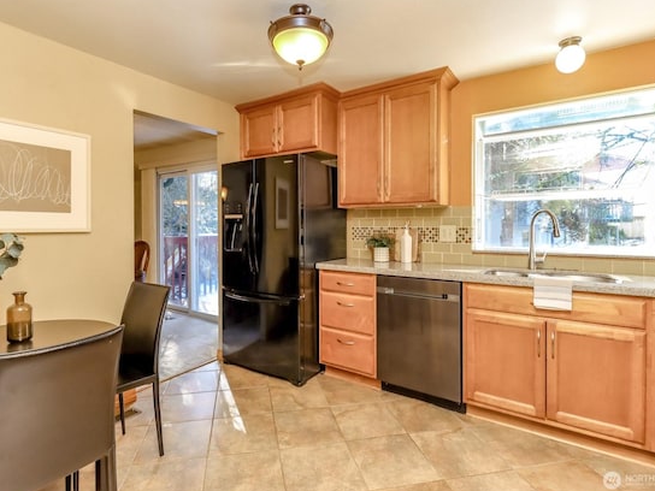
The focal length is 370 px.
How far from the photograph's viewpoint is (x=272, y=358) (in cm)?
301

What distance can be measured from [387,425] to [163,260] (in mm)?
4050

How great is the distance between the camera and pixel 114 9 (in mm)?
1868

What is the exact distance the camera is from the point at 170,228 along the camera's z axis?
5.09 m

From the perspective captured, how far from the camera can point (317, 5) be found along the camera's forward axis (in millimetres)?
1878

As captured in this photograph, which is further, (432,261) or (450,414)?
(432,261)

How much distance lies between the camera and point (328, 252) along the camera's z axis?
125 inches

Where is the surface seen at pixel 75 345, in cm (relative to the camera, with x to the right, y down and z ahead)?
(-79, 31, 111)

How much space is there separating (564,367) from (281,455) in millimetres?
1628

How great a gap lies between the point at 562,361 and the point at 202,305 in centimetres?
406

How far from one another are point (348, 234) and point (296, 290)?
0.89m

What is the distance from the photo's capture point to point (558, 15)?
6.73 ft

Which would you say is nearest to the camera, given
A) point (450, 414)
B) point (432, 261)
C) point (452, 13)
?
point (452, 13)

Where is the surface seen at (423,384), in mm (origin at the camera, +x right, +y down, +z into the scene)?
(647, 952, 2578)

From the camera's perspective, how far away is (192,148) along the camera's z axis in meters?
4.61

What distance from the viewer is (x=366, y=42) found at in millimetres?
2283

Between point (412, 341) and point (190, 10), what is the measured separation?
7.89ft

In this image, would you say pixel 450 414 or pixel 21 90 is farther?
pixel 450 414

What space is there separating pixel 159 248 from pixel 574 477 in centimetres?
497

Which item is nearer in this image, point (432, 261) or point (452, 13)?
point (452, 13)

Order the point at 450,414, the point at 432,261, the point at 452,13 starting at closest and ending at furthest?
1. the point at 452,13
2. the point at 450,414
3. the point at 432,261

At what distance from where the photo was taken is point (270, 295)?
2.98 meters

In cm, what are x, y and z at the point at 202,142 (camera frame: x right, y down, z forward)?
(-156, -128, 451)
